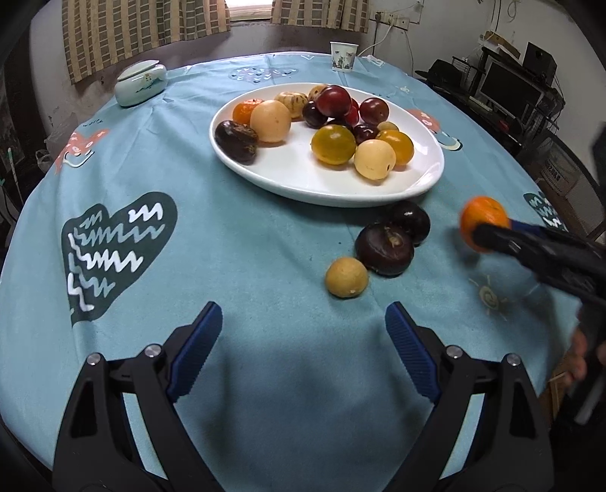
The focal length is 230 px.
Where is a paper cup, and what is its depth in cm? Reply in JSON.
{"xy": [343, 56], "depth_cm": 44.3}
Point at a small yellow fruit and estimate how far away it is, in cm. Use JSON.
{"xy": [346, 277], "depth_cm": 13.5}
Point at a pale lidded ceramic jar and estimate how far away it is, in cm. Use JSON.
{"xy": [139, 83], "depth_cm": 31.8}
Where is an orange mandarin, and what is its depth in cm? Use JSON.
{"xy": [482, 209], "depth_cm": 13.4}
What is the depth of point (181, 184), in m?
0.200
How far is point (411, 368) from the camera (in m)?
0.079
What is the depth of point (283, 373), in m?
0.115
